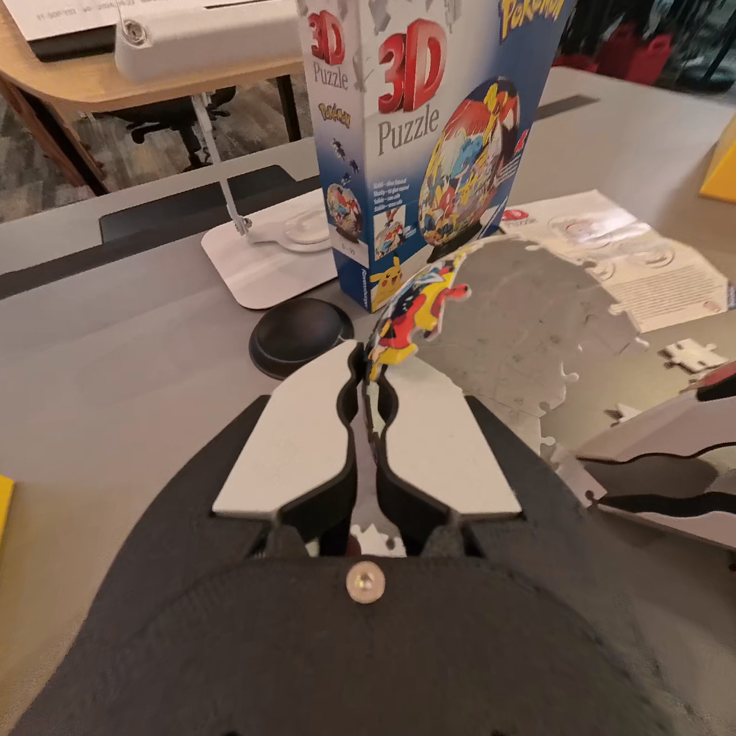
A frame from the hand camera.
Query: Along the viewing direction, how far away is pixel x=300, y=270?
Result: About 32.1 cm.
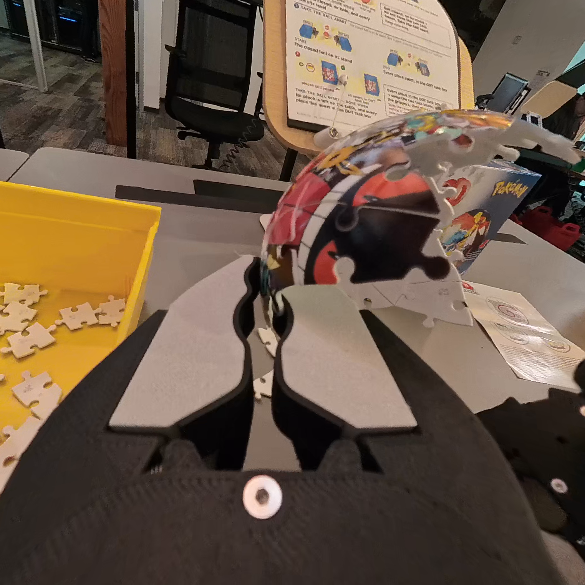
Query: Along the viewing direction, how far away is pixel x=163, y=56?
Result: About 316.7 cm.
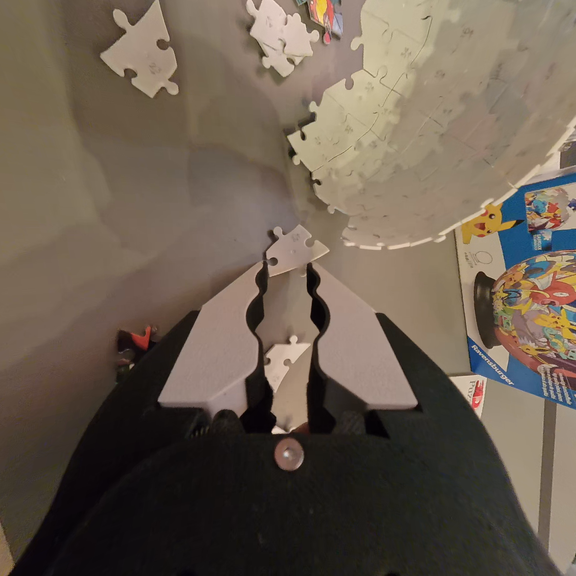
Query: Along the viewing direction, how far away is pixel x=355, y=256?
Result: About 18.9 cm.
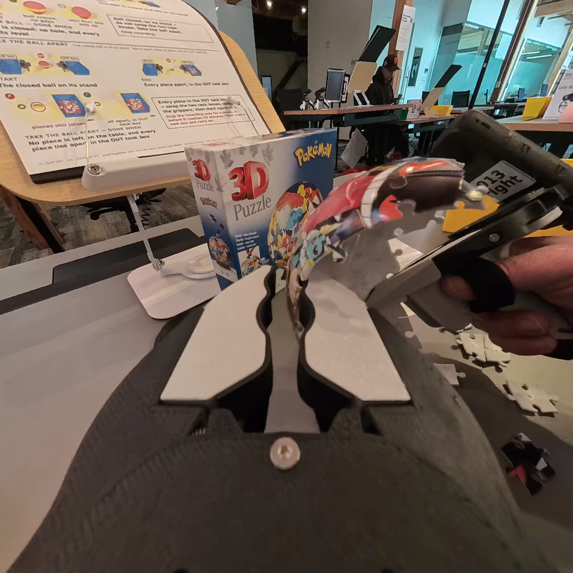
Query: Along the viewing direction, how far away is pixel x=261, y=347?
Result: About 7.7 cm.
